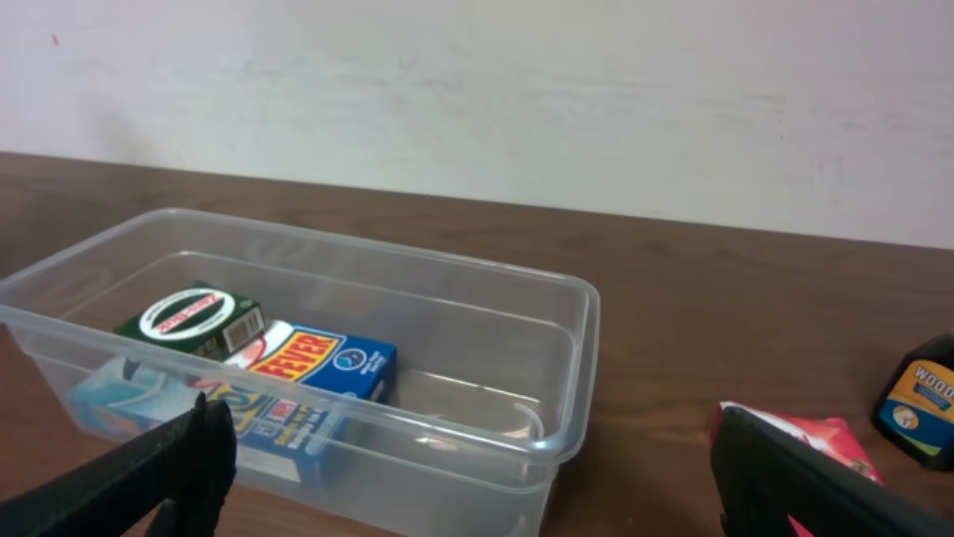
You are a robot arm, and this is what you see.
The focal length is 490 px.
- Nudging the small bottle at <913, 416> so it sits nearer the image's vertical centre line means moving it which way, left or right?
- left
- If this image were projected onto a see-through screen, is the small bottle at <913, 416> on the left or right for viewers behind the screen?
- left
